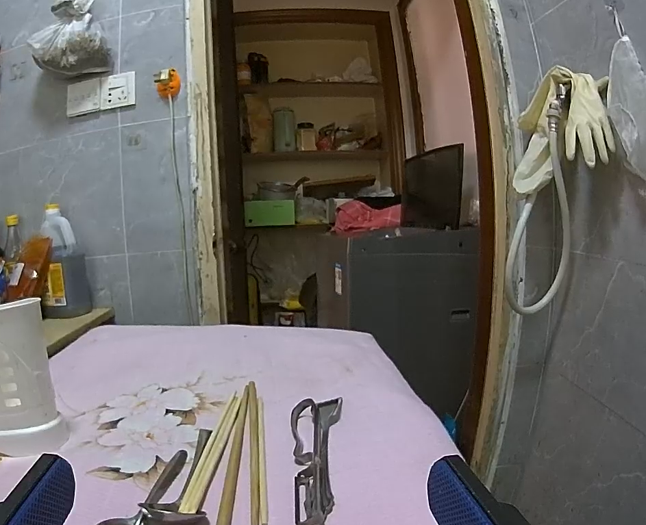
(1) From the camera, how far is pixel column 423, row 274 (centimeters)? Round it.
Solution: ~134 cm.
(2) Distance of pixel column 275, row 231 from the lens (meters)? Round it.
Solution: ~2.14 m.
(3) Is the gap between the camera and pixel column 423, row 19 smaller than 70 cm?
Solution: No.
